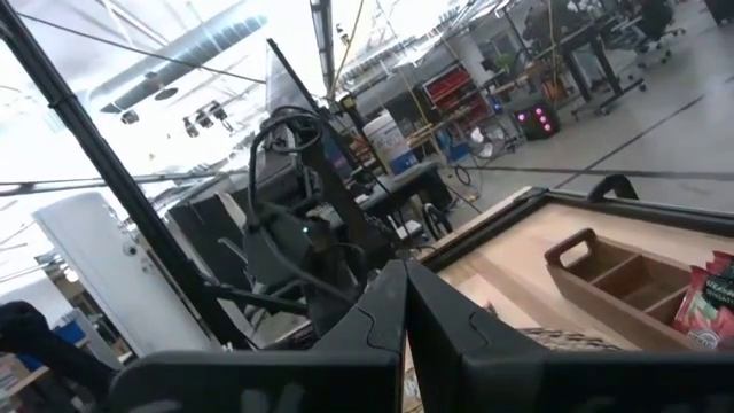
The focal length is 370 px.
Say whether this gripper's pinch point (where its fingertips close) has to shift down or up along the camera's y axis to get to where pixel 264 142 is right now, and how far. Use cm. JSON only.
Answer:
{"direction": "up", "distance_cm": 11.1}

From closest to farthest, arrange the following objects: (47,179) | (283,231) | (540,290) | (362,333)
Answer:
(362,333) < (283,231) < (540,290) < (47,179)

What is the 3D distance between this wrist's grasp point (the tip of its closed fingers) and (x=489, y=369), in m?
0.06

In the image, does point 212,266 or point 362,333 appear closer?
point 362,333

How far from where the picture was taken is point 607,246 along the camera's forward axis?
454 mm

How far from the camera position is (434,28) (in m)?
4.24

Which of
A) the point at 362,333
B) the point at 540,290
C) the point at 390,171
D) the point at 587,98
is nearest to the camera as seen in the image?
the point at 362,333

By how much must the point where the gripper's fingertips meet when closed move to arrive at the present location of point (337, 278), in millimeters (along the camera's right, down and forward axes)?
(-42, 53, 275)

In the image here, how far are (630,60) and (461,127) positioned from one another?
1.91m

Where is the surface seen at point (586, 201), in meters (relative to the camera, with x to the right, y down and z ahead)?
(0.385, -0.013, 0.654)

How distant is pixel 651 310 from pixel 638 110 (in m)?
4.21

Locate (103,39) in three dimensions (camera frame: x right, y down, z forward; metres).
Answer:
(-2.170, -1.386, 3.032)

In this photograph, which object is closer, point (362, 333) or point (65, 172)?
point (362, 333)

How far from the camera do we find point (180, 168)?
384.0 cm

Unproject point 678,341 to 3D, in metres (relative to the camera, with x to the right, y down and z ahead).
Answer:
(0.243, 0.104, 0.290)

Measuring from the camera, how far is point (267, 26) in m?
3.56

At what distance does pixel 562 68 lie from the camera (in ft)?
13.52

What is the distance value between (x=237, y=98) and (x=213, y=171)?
82.2 centimetres

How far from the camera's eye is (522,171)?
3845 mm

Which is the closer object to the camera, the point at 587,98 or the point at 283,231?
the point at 283,231

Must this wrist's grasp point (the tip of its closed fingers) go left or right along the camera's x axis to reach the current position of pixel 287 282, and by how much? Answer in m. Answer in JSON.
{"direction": "left", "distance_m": 0.085}

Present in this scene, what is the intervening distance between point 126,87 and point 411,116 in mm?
2880

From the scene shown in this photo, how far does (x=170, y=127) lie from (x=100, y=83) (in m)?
0.68

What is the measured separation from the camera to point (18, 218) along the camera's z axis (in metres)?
3.27

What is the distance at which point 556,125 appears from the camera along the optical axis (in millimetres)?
4282

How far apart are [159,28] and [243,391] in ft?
13.26

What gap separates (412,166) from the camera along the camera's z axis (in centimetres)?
123.3
